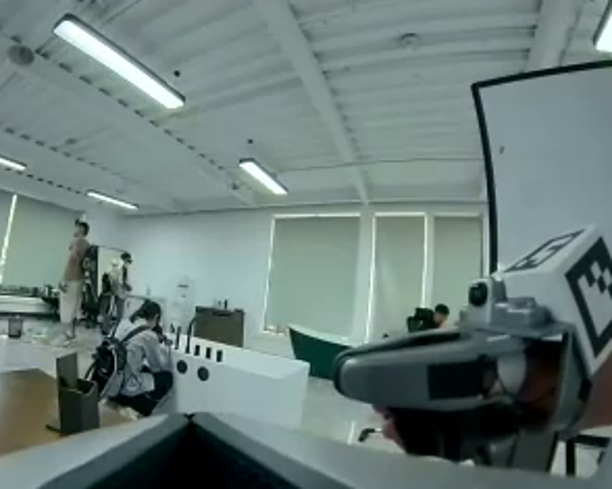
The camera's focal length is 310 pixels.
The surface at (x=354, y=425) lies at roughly 280.3 cm from the camera.
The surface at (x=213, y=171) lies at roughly 403.7 cm from the camera.
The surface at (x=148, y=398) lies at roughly 180.7 cm from the camera.
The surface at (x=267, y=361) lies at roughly 239.5 cm from the camera.
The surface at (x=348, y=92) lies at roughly 275.6 cm from the camera.
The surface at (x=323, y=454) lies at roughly 7.8 cm from the camera.
